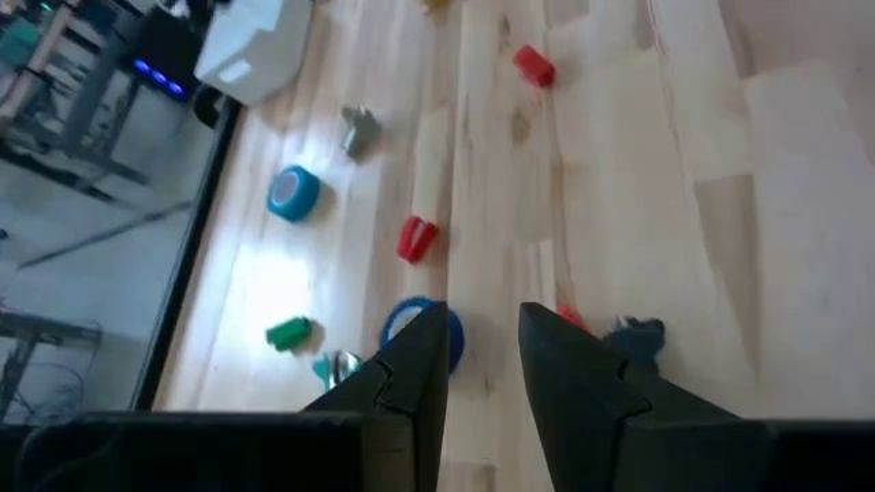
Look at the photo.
Along where the gripper points, the separation between its tips and the blue tape roll located at (293, 196) is 37.9 centimetres.
The side of the gripper that the blue tape roll located at (293, 196) is on is the left.
